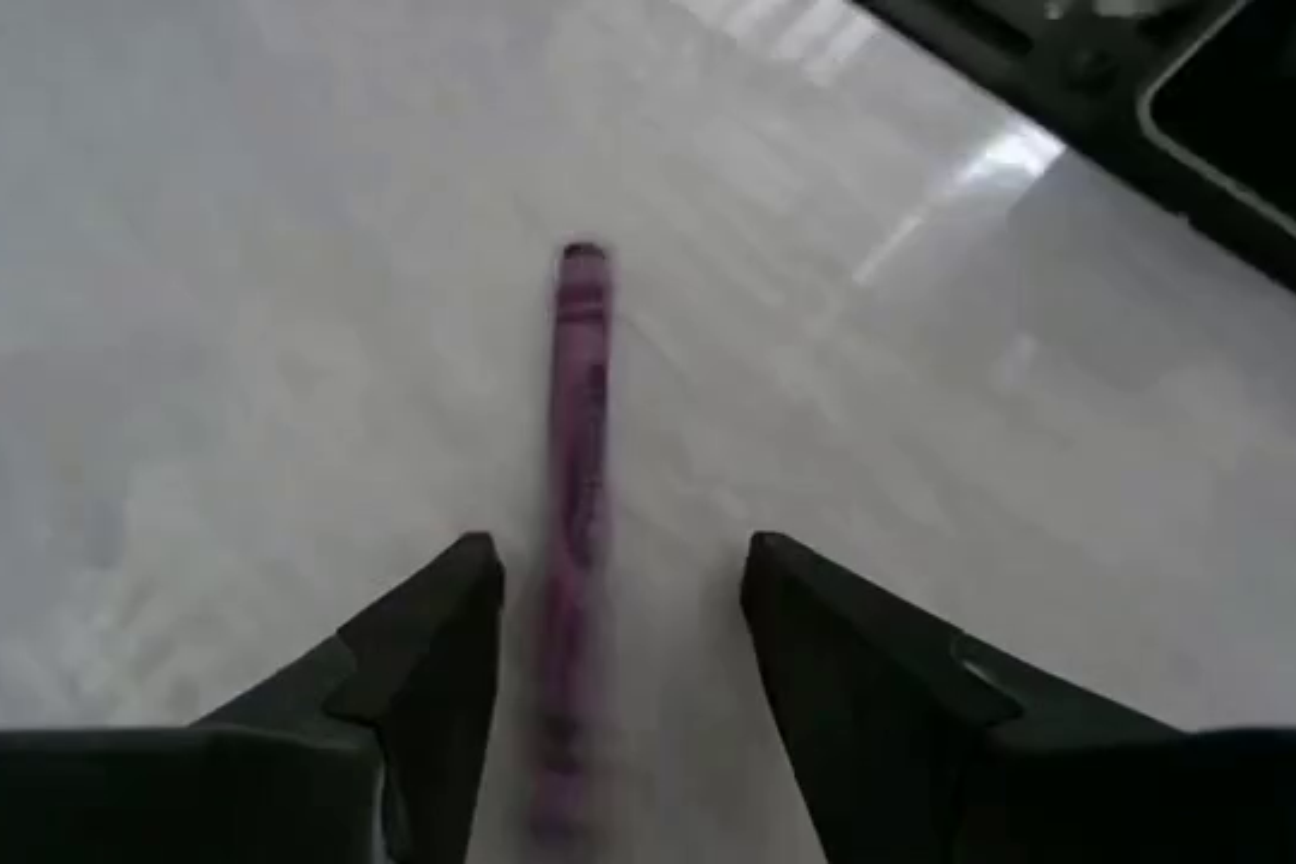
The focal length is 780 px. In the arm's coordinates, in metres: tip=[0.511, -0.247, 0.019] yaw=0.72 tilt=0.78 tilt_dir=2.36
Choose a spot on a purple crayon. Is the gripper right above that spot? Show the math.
Purple crayon: at (584, 284)
Where the gripper would land: (623, 583)
Gap right in the image ≈ -0.004 m
Gap up in the image ≈ 0.046 m
Image right, in the arm's axes = (cos(yaw), sin(yaw)) = (cos(0.72), sin(0.72)) = (0.752, 0.659)
Image up, in the arm's axes = (-sin(yaw), cos(yaw)) = (-0.659, 0.752)
Move = gap right * image right + gap up * image up = -0.004 * (0.752, 0.659) + 0.046 * (-0.659, 0.752) = (-0.033, 0.032) m
New position = tip + move = (0.511, -0.247) + (-0.033, 0.032) = (0.478, -0.215) m
Distance to move = sqrt((-0.033)^2 + 0.032^2) = 0.046 m
Lined up (within 0.02 m)? 0.046 >= 0.02, so no
